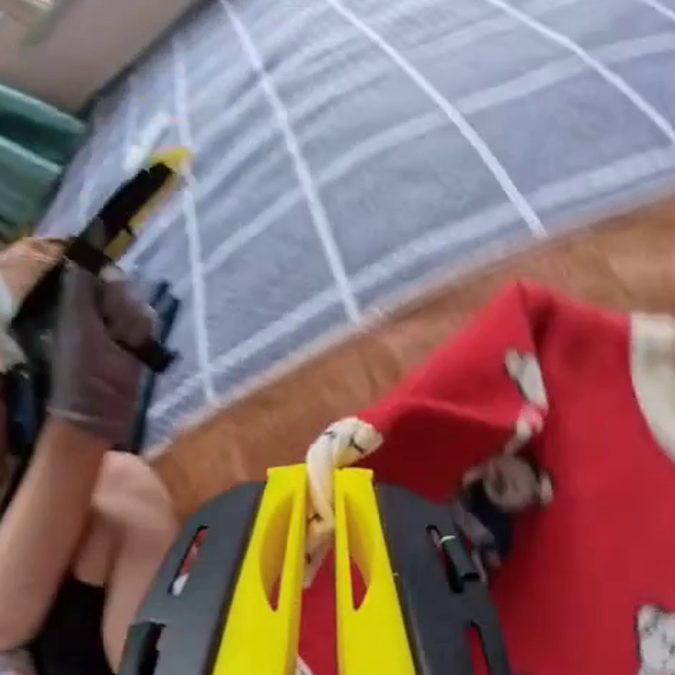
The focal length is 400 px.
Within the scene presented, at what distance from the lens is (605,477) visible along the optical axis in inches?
9.02

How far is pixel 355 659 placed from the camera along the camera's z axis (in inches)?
2.07

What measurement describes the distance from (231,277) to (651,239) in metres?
0.433

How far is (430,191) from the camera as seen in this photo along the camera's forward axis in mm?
397

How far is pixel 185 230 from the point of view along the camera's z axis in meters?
0.587

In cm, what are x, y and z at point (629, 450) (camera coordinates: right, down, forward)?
(20.2, 6.1, 22.8)

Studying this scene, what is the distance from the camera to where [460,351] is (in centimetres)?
27.8

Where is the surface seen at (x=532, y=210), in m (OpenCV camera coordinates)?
(0.167, -0.122, 0.340)

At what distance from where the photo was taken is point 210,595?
0.211 ft

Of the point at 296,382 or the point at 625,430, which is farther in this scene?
the point at 296,382

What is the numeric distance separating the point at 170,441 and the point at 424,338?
12.74 inches

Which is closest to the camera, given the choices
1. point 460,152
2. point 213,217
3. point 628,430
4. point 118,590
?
point 628,430

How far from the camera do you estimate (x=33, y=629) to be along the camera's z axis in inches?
9.74

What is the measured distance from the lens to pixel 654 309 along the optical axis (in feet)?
0.859

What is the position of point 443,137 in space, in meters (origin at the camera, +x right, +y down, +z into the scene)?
(0.108, -0.221, 0.418)

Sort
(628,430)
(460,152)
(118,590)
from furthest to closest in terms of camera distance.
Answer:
(460,152) → (118,590) → (628,430)

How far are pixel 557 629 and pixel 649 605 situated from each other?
6.9 cm

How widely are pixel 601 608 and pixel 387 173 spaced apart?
0.440 meters

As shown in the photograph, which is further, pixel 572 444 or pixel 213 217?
pixel 213 217

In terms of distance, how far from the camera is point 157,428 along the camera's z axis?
47.7cm

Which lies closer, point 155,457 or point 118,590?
point 118,590

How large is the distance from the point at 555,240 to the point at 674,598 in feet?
0.947

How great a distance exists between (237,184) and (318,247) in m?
0.208
